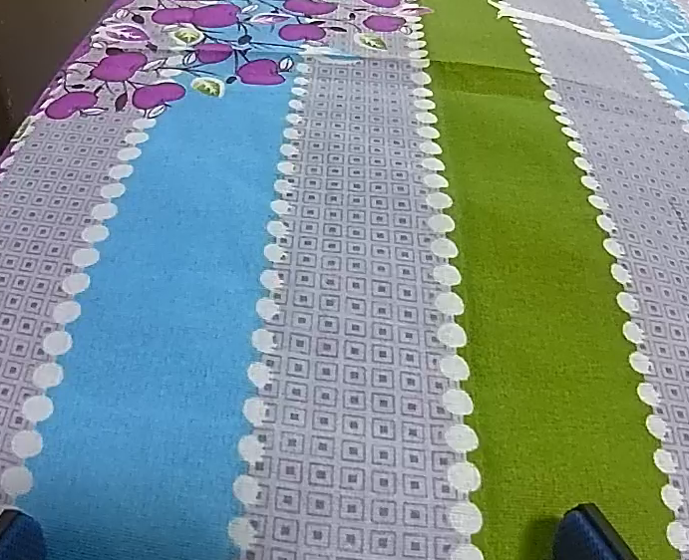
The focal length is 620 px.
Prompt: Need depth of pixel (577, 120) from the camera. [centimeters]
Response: Approximately 21.0 centimeters.

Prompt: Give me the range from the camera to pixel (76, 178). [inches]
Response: Depth: 6.9 inches.

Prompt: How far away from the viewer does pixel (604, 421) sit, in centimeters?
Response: Pixel (604, 421) sits about 13.0 centimeters away.

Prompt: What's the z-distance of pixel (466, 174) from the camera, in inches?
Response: Close to 7.2 inches.

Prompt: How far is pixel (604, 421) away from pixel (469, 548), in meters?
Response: I get 0.046 meters.

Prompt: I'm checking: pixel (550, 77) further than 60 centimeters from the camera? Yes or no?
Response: No.

